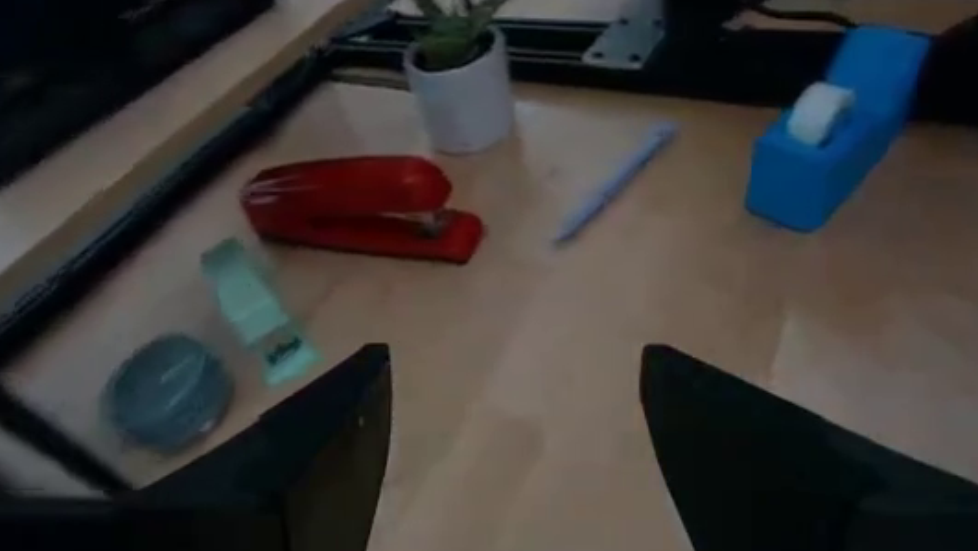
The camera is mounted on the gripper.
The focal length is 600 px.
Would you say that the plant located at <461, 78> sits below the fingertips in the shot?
no

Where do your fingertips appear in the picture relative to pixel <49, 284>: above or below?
below

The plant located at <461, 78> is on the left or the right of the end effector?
left

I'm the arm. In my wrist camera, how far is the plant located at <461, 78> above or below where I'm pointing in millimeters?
up: 37 mm

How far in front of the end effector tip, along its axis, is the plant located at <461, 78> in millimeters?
roughly 348 mm

